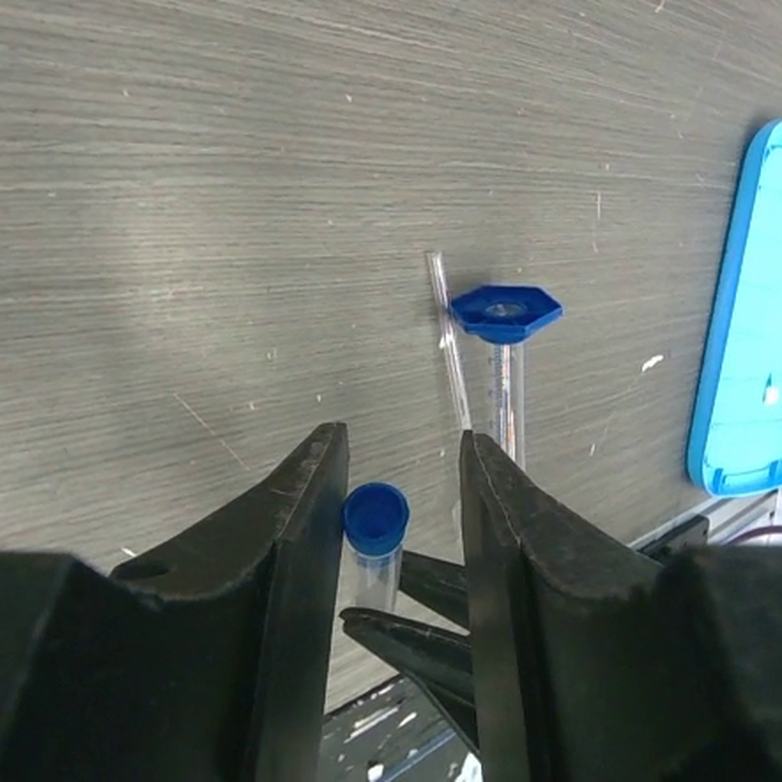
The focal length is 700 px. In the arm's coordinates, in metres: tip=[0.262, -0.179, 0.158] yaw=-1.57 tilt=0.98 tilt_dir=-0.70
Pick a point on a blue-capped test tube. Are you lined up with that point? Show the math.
Blue-capped test tube: pixel (377, 512)
Spot straight below the gripper: (127, 348)
Error right in the picture ≈ -0.012 m (as if seen from straight overhead; perspective puts the point's pixel right of the landing spot)
Error up in the picture ≈ -0.011 m
Picture right, in the arm's axes = (cos(yaw), sin(yaw)) = (cos(-1.57), sin(-1.57)) = (0.001, -1.000)
Picture up, in the arm's axes = (-sin(yaw), cos(yaw)) = (1.000, 0.001)
Move = error right * picture right + error up * picture up = -0.012 * (0.001, -1.000) + (-0.011) * (1.000, 0.001) = (-0.011, 0.012) m
New position = tip + move = (0.262, -0.179) + (-0.011, 0.012) = (0.251, -0.167) m
Distance to move = sqrt((-0.011)^2 + 0.012^2) = 0.016 m
Lined up (within 0.02 m)? 0.016 < 0.02, so yes
